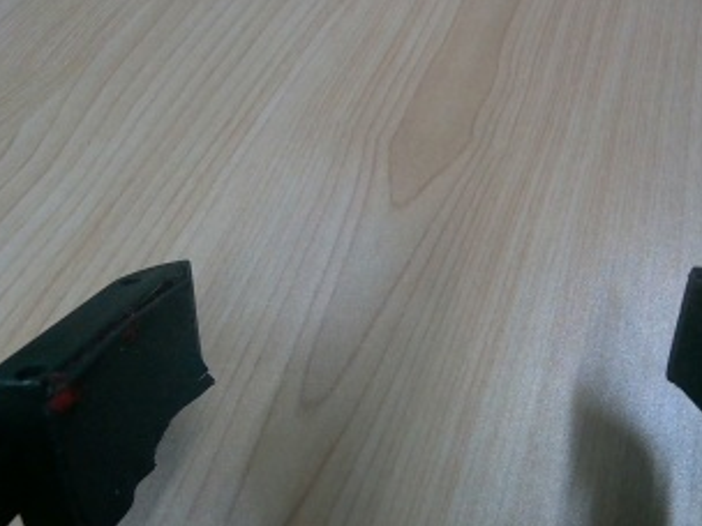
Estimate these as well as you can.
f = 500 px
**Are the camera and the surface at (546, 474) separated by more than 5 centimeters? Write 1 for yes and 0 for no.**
1

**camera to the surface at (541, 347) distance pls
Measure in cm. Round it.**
Its depth is about 11 centimeters.

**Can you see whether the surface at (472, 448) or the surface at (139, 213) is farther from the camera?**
The surface at (139, 213), I'd say.

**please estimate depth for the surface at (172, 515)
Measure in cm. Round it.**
Close to 10 centimeters.

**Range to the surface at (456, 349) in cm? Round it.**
The camera is 12 centimeters from the surface at (456, 349).

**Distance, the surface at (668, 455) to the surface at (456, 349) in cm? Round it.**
5 centimeters or so.

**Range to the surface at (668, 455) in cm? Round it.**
The surface at (668, 455) sits about 10 centimeters away.

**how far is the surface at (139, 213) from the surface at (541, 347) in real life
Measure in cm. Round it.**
About 12 centimeters.

